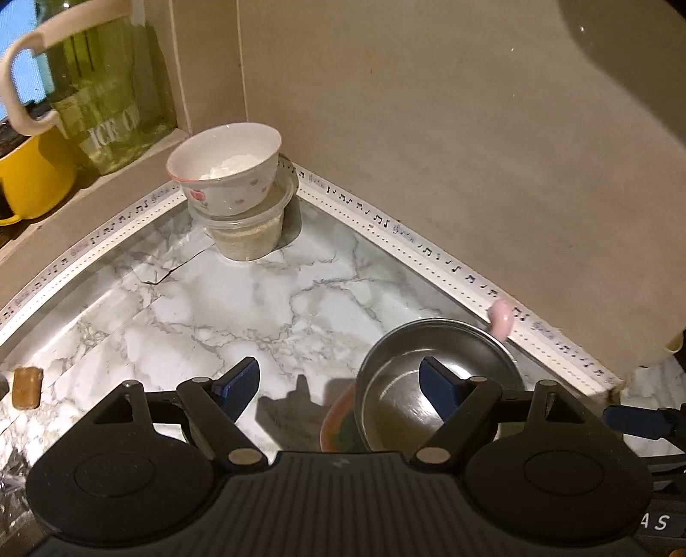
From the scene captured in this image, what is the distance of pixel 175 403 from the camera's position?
0.279 ft

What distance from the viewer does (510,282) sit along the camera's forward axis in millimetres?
233

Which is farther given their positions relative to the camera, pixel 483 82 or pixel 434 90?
pixel 434 90

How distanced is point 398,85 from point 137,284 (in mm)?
331

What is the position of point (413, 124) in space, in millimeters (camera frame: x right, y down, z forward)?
(53, -117, 212)

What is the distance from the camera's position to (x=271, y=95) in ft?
0.962

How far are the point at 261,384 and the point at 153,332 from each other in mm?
129

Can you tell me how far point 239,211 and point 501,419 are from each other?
26.2 cm

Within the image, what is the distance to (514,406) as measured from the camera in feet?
0.280

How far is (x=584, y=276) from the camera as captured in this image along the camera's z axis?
17.9cm

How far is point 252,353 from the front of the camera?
0.913ft

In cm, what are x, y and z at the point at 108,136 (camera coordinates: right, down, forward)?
(-23.0, -14.7, 23.2)

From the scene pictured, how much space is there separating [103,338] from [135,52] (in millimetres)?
304

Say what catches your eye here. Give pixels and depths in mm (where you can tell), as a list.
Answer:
- marble counter (257, 309): 308 mm
- small brown block (28, 386)
- yellow mug (30, 180)
- steel bowl (395, 386)
- clear plastic tub (249, 236)
- white floral bowl (227, 167)

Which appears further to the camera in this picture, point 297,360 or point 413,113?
point 297,360

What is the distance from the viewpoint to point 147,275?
12.78 inches

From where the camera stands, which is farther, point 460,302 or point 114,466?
point 460,302

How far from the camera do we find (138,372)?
25.6 cm
